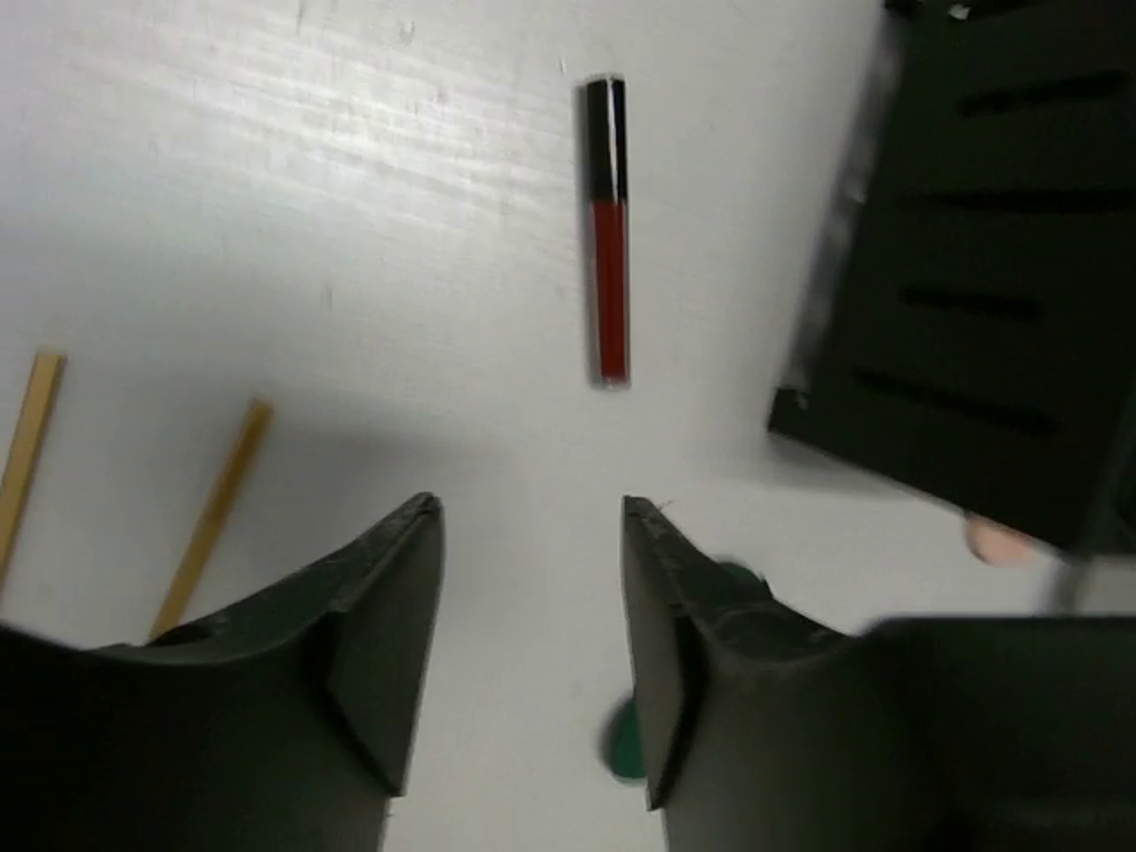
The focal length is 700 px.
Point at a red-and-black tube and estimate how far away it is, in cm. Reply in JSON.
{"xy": [600, 93], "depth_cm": 22.4}
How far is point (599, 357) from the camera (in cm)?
25.8
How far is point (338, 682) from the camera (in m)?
0.082
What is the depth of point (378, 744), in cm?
10.0
